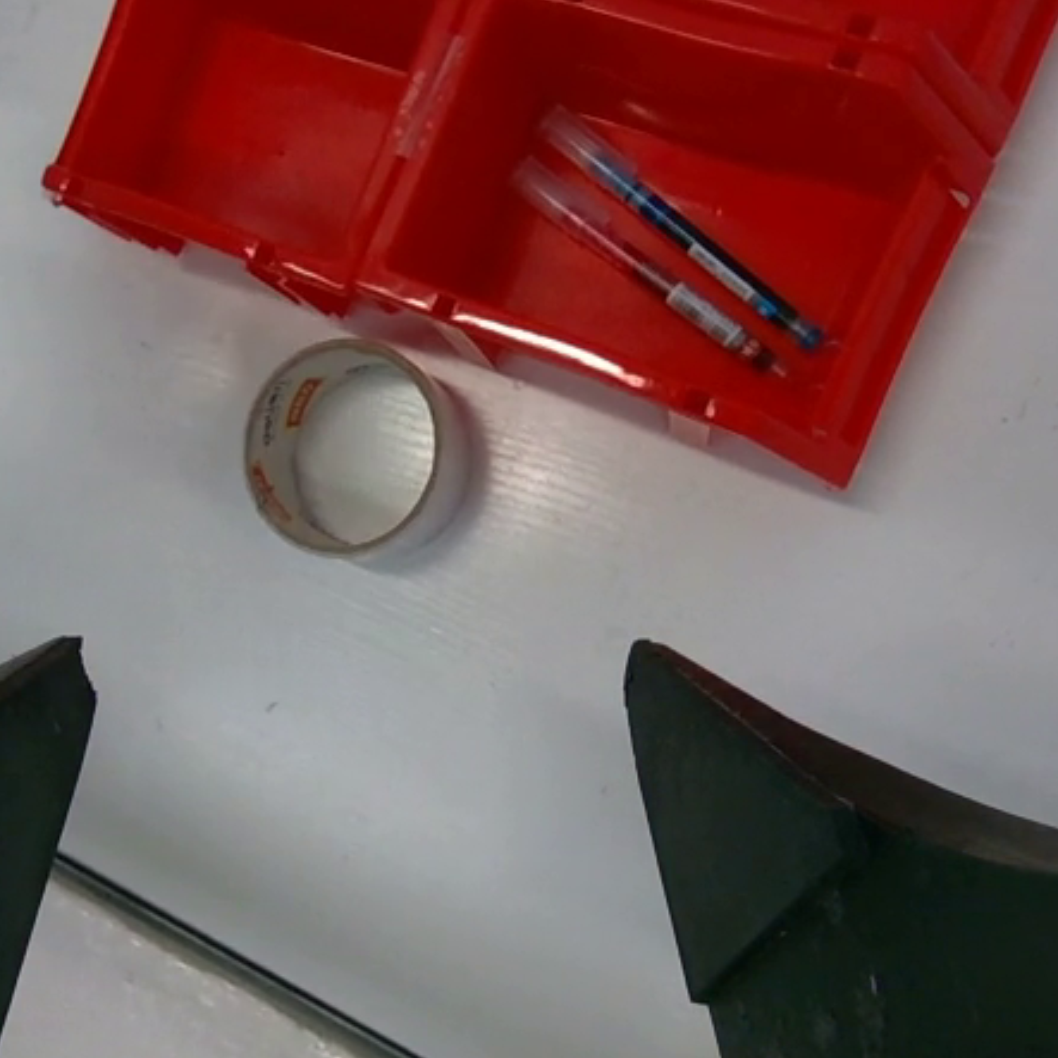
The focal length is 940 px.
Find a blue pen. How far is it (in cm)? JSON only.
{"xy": [564, 130], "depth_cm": 37.4}
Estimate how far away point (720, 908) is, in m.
0.107
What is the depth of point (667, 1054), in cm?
36.1
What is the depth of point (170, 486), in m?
0.432
